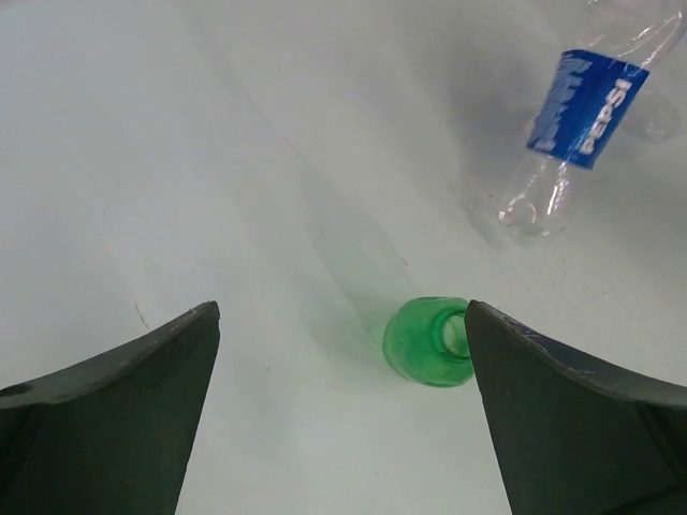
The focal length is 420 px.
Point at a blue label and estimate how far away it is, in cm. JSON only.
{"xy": [595, 86], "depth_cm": 30.8}
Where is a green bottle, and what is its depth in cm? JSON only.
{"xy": [425, 348], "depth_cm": 23.1}
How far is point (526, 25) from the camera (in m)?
0.444
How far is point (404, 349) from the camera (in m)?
0.259
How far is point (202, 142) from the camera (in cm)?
41.7
